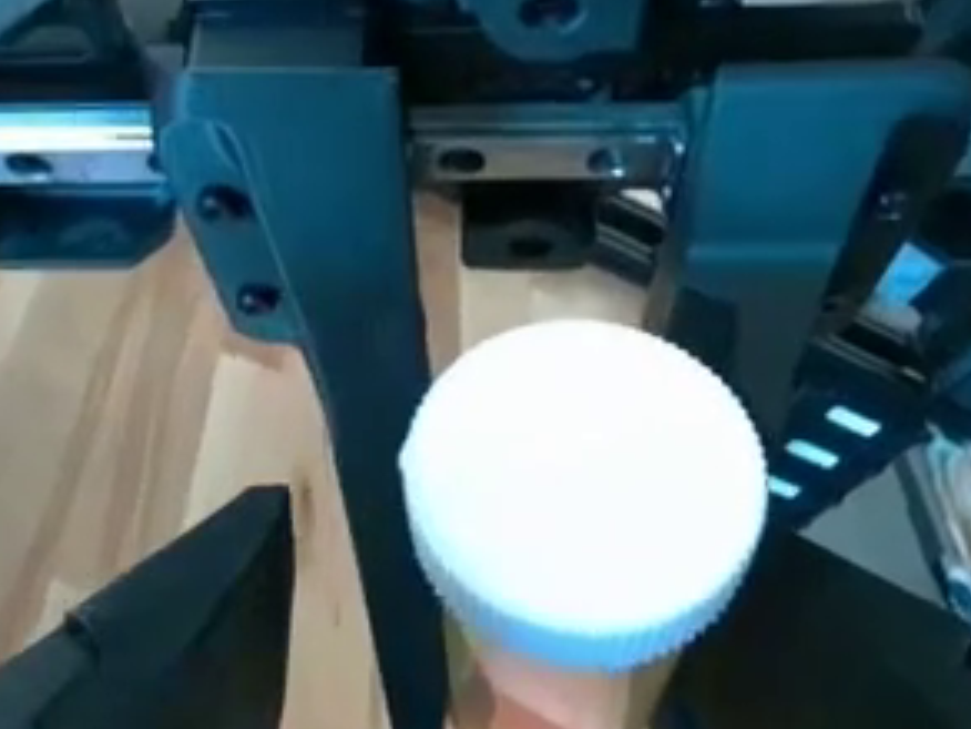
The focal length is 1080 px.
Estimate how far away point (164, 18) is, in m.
0.619
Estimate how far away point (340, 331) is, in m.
0.152
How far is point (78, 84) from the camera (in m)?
0.172
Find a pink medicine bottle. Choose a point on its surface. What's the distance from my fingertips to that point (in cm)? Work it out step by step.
Where the fingertips would meet: pixel (502, 543), depth ≈ 11.0 cm
Pink medicine bottle: pixel (583, 461), depth ≈ 7.9 cm
Forward = object depth − fingertip depth = 7.9 − 11.0 = -3.1 cm
Right of the fingertips ≈ 0.3 cm
Down from the fingertips ≈ -1.1 cm
Distance = √(forward² + right² + down²) = √((-3.1)² + 0.3² + (-1.1)²) = 3.3 cm
